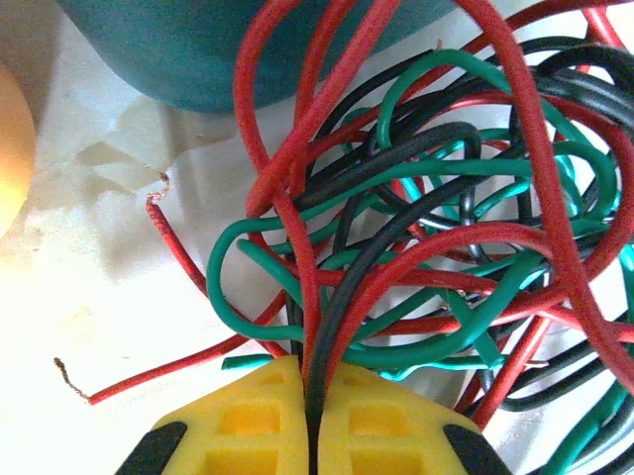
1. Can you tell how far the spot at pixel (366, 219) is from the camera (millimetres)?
117 mm from the camera.
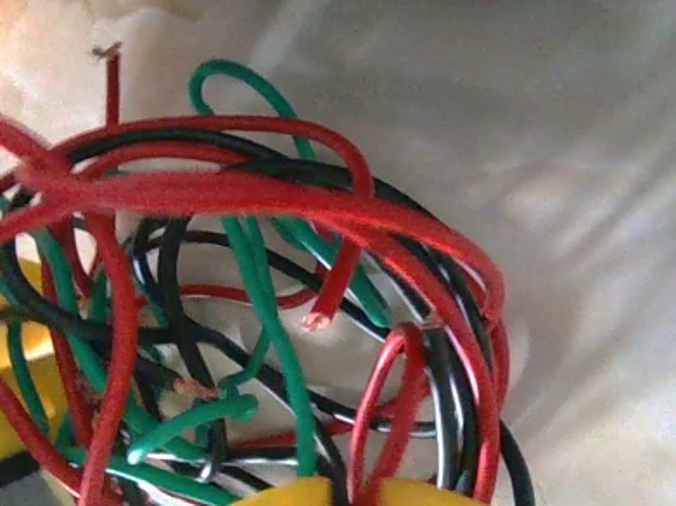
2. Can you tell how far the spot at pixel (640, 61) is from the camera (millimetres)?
122 mm from the camera.
